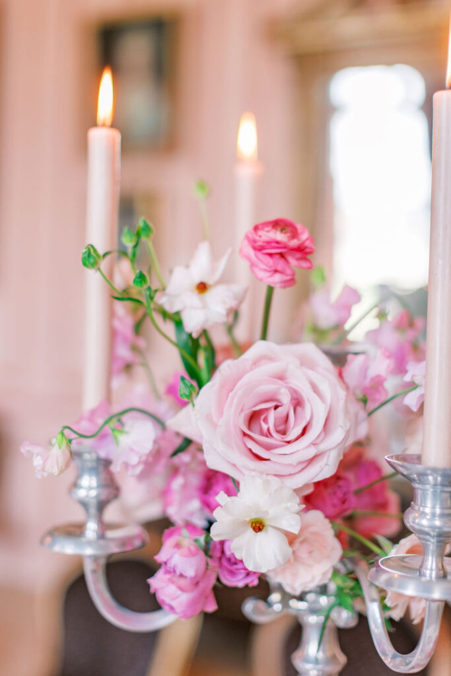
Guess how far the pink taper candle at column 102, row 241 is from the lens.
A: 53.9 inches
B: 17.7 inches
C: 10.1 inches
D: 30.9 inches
D
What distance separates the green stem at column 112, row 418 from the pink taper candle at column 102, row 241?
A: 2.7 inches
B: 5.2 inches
B
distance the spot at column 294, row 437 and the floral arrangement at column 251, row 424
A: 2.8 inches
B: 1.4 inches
B
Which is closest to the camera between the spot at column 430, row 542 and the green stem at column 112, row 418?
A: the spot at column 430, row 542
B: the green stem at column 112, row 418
A
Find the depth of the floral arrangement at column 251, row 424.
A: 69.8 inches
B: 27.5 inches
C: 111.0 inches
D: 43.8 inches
B
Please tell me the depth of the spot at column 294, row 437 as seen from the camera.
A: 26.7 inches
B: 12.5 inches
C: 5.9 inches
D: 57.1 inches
A
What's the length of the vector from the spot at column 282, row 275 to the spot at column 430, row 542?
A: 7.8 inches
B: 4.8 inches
A
